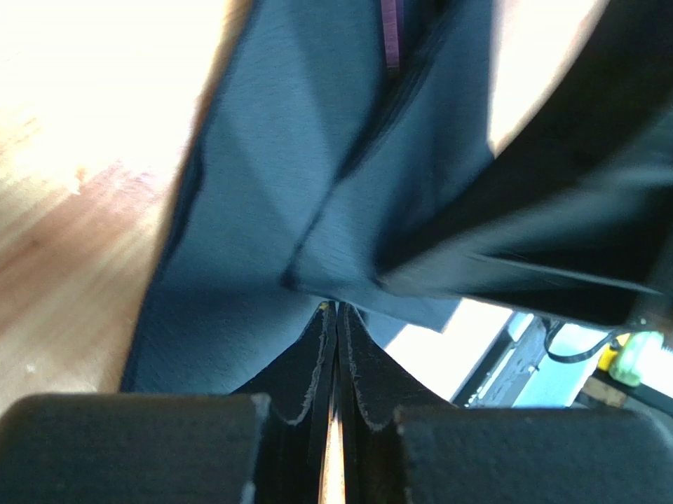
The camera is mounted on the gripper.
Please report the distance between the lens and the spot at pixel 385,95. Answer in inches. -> 5.5 inches
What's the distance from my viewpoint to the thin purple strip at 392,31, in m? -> 0.127 metres
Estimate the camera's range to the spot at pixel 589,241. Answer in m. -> 0.126 metres
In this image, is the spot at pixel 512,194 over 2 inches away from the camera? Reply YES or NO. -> YES
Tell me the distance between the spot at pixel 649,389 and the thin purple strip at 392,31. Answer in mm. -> 4564 millimetres
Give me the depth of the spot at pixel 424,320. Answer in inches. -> 7.6 inches
